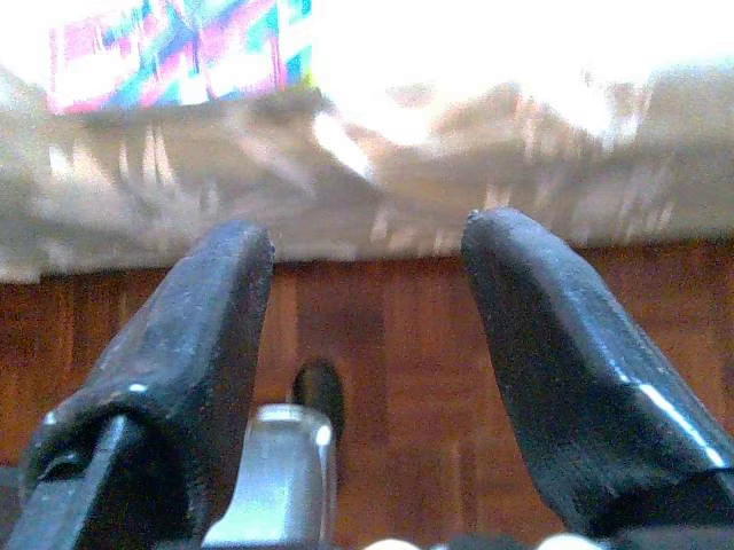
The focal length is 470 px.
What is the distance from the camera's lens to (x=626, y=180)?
1.230ft

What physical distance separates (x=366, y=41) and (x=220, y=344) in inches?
9.99

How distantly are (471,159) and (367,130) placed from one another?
0.08 m

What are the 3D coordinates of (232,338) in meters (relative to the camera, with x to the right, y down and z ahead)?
(-0.019, 0.010, 0.068)

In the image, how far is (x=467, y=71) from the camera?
276 mm

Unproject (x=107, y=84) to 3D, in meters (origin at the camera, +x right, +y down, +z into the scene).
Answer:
(-0.151, -0.111, 0.272)

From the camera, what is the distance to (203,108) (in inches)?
10.92

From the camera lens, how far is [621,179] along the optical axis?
0.37m

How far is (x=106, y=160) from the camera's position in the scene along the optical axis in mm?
315

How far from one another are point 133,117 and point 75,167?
7.3 centimetres

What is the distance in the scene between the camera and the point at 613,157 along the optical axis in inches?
13.39

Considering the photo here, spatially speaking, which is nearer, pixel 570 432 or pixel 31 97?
pixel 570 432

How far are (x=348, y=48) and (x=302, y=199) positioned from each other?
0.13 metres

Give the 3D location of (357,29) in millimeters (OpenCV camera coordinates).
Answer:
(-3, -142, 268)

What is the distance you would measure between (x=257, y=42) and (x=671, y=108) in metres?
0.27

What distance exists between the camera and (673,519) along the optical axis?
0.179 feet

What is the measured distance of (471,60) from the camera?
27.3 cm

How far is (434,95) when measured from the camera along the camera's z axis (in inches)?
11.15

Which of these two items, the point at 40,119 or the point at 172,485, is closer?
the point at 172,485

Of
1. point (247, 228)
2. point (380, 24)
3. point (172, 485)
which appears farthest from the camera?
point (380, 24)

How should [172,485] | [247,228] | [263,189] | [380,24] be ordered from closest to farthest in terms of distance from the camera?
[172,485] → [247,228] → [380,24] → [263,189]

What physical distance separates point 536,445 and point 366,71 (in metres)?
0.25

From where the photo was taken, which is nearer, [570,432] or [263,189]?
[570,432]
